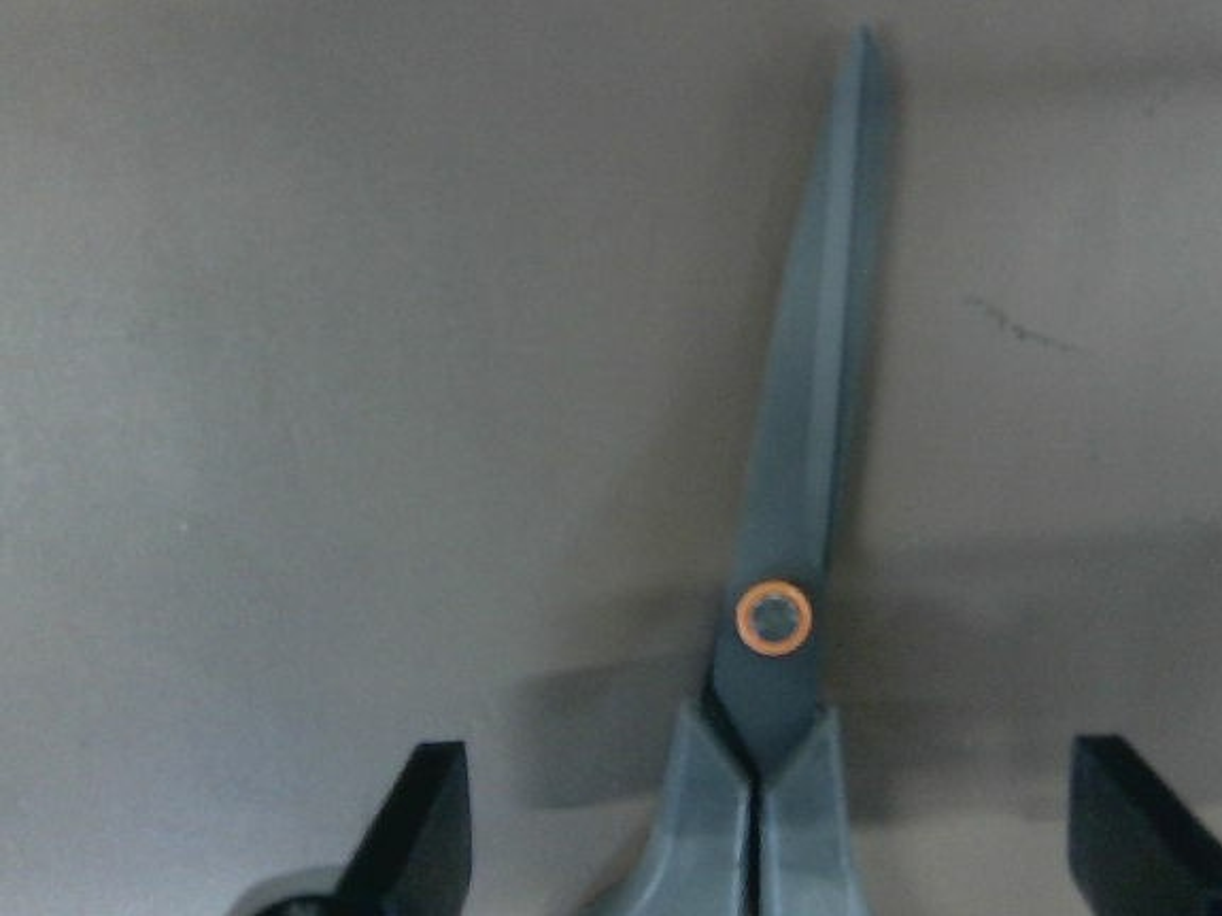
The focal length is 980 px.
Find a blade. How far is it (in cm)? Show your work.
Pixel: (768, 693)
Opposite edges: (754, 760), (850, 48)
Size in the image = √((850 - 754)² + (760 - 48)²) = 718 px
Real size ≈ 10.3 cm
Distance from the camera = focal length · real size / size in the image = 980 · 10.3 / 718 = 14.1 cm
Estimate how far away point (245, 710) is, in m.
0.153
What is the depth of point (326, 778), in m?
0.155
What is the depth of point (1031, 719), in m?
0.150
